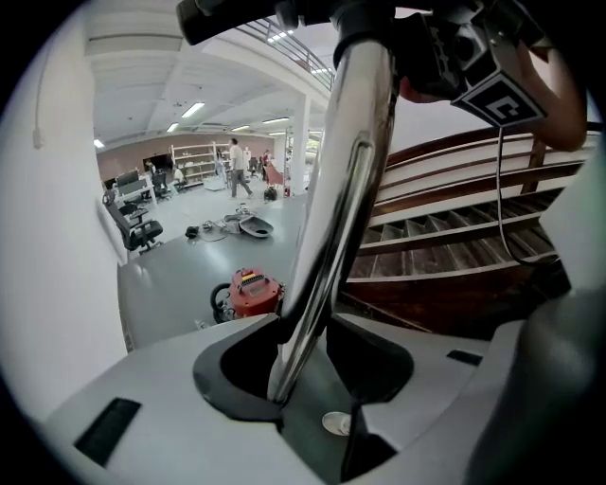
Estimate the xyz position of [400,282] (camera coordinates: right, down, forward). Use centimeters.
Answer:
(58.3, 23.2, 75.4)

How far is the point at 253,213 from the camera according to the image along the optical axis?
2.316m

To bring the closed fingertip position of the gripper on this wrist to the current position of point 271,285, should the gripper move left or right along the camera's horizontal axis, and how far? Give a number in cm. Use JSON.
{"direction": "left", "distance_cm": 15.1}

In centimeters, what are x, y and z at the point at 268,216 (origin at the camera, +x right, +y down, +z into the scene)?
(-59.8, -48.2, 241.2)

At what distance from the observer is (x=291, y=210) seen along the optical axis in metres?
2.770

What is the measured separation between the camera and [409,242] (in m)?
0.558

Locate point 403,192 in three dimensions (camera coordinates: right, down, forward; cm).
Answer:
(122.5, -62.9, 148.4)

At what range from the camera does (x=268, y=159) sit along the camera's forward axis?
4846mm

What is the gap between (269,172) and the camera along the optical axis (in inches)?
171.45

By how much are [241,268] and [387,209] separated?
1222 millimetres

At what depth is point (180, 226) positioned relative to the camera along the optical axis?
2.323 meters

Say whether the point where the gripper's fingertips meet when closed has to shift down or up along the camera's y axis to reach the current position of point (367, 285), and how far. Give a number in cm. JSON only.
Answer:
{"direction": "down", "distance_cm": 22.4}

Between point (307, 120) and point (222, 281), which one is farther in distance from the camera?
point (307, 120)

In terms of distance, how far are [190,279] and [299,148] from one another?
3371 mm

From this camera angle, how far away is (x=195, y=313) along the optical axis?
81.5cm

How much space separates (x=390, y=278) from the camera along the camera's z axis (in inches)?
31.62

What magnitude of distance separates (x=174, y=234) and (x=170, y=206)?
7.025 feet

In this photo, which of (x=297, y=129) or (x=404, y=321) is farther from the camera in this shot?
(x=297, y=129)

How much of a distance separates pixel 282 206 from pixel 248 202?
119.2 cm

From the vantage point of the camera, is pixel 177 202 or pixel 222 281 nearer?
pixel 222 281

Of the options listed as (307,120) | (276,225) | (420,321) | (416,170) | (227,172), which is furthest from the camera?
(227,172)

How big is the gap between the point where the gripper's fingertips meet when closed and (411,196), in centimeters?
60.9

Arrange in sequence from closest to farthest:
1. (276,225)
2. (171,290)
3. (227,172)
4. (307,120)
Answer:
(171,290), (276,225), (307,120), (227,172)

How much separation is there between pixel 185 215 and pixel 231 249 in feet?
8.092

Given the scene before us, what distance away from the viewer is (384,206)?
555mm

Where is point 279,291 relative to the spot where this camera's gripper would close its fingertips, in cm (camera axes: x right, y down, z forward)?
(-11.5, 16.2, 52.6)

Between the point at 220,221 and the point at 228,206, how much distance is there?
1.612 m
